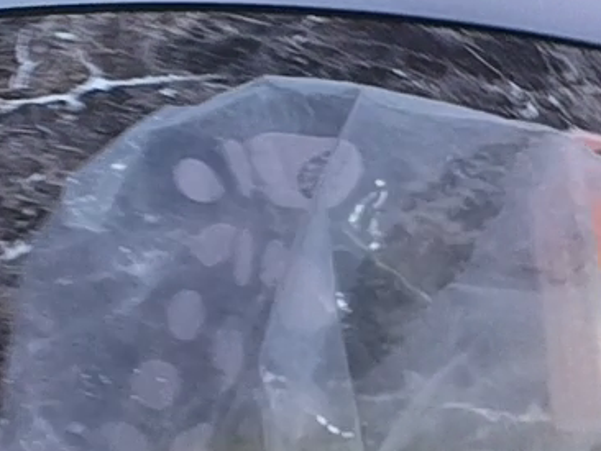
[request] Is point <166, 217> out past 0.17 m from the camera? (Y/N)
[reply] Y.
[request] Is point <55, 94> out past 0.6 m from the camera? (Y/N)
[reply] N.
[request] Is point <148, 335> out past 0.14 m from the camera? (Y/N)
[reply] Y.
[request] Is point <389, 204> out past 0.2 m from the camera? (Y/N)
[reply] Y.
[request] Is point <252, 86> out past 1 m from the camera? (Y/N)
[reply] N.
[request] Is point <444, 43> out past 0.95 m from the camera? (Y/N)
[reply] N.
